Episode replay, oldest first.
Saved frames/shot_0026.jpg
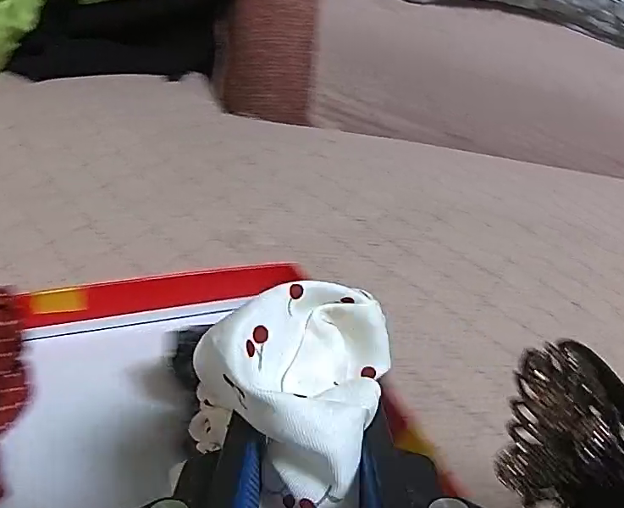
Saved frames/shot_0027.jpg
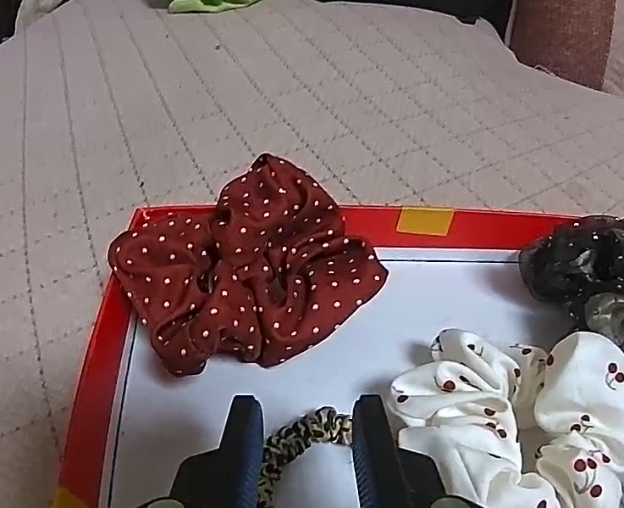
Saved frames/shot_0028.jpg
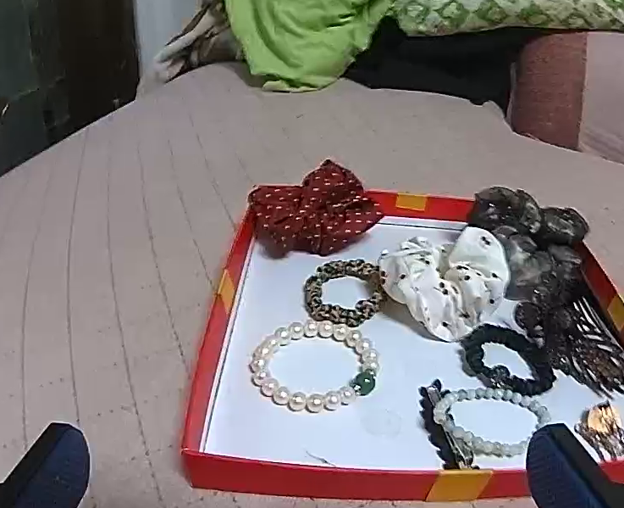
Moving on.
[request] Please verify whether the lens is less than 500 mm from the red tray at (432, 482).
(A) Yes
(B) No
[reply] A
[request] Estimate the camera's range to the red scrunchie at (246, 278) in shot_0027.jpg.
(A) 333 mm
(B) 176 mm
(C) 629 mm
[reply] B
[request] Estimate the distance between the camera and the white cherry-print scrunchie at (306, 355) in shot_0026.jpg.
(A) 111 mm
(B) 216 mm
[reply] A
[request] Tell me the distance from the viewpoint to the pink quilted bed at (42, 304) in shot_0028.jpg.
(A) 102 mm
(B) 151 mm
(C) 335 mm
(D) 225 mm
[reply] C
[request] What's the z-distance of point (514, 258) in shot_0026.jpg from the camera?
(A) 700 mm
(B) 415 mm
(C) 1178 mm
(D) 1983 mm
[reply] B
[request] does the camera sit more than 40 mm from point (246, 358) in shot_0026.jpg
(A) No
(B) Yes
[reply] B
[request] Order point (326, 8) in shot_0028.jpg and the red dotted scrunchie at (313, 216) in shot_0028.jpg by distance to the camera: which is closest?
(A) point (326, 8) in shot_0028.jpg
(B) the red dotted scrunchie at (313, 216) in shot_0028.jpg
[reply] B
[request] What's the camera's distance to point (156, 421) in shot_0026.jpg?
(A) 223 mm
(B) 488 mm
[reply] A
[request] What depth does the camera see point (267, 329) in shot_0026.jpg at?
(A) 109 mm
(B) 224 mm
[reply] A
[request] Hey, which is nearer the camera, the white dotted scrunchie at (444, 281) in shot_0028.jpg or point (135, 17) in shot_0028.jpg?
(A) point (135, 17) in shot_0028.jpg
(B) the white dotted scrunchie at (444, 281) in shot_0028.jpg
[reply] B
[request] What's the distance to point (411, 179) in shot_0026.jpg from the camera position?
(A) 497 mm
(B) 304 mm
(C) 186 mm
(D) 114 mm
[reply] A
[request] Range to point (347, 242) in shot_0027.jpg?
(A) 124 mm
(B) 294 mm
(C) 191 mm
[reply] C
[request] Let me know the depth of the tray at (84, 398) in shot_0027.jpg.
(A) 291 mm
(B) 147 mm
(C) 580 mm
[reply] B
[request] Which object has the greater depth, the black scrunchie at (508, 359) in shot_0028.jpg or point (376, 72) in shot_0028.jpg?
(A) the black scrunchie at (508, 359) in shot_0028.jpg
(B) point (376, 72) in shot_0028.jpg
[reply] B
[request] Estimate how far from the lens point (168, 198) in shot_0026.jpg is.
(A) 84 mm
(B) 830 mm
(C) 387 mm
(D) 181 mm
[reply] C
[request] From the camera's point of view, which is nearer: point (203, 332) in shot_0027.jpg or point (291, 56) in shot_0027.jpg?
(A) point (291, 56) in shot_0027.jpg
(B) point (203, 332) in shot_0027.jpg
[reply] B
